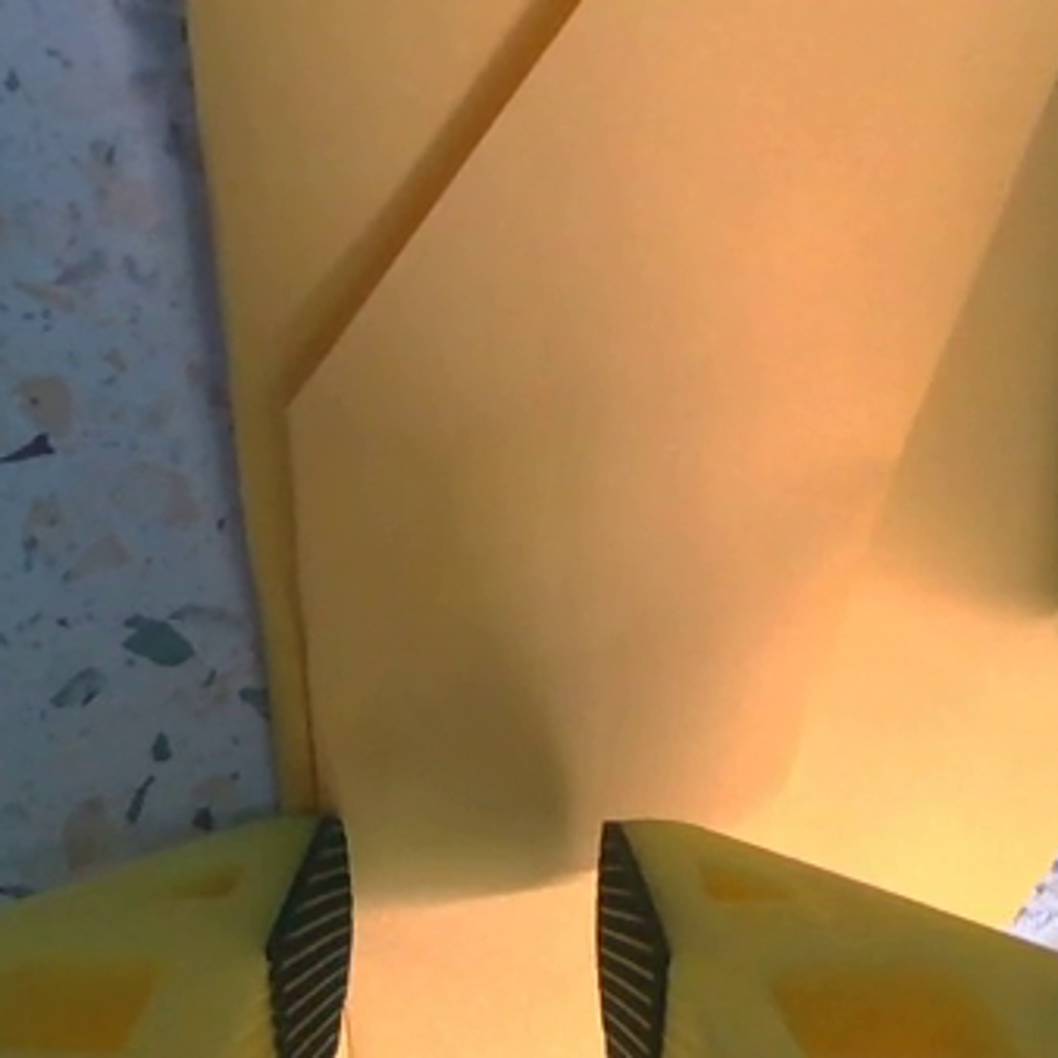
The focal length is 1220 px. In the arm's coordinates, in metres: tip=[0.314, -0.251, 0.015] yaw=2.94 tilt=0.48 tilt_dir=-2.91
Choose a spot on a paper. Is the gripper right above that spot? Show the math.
Paper: pixel (715, 73)
Going straight down, the gripper lands at: (447, 848)
Error right in the picture: about 0.021 m
Error up in the picture: about 0.058 m
Picture right, in the arm's axes = (cos(yaw), sin(yaw)) = (cos(2.94), sin(2.94)) = (-0.980, 0.200)
Picture up, in the arm's axes = (-sin(yaw), cos(yaw)) = (-0.200, -0.980)
Move = error right * picture right + error up * picture up = 0.021 * (-0.980, 0.200) + 0.058 * (-0.200, -0.980) = (-0.032, -0.053) m
Target = tip + move = (0.314, -0.251) + (-0.032, -0.053) = (0.282, -0.304) m
Length of the move = sqrt((-0.032)^2 + (-0.053)^2) = 0.062 m
Lined up (within 0.02 m)? 0.062 >= 0.02, so no
